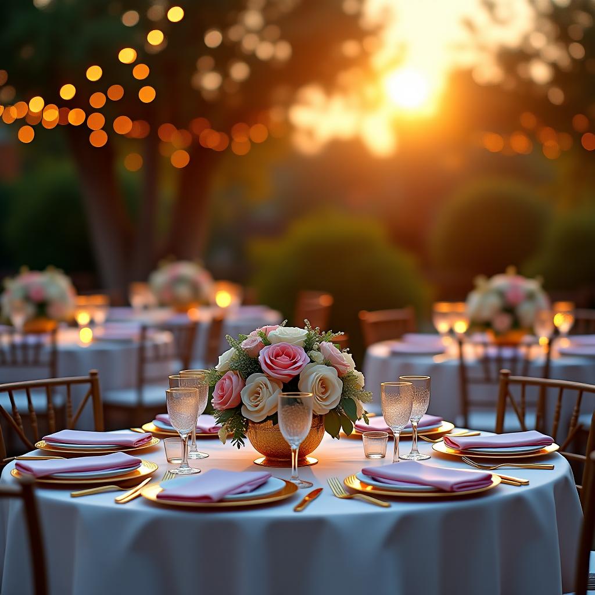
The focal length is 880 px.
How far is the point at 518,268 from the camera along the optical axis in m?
15.2

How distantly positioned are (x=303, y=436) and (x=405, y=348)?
3224mm

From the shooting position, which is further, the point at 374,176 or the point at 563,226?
the point at 374,176

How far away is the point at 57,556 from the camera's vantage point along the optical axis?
2182mm

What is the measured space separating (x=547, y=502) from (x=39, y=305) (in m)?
4.55

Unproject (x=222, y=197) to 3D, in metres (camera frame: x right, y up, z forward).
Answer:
(-1.89, 2.52, 22.12)

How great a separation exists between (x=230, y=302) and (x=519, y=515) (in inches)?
246

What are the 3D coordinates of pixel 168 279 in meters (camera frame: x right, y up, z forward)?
(-1.16, 0.16, 7.89)

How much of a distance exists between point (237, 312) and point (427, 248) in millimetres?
11281

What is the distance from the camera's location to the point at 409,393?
239cm

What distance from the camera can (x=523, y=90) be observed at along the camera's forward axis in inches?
437

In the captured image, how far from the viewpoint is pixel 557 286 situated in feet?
44.5

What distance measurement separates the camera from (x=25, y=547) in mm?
2260

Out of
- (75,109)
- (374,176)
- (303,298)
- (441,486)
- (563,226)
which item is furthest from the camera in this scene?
(374,176)

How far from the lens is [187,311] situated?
26.1ft

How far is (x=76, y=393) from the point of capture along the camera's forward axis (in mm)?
5277

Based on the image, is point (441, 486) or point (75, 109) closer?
point (441, 486)

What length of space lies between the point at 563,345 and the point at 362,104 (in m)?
6.55

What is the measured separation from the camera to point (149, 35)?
977cm

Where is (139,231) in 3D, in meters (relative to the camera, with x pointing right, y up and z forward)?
(-2.15, 0.90, 11.93)

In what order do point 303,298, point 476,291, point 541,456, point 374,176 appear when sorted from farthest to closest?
point 374,176, point 303,298, point 476,291, point 541,456

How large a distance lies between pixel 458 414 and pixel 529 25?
7.47 meters

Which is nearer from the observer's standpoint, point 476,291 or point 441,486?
point 441,486
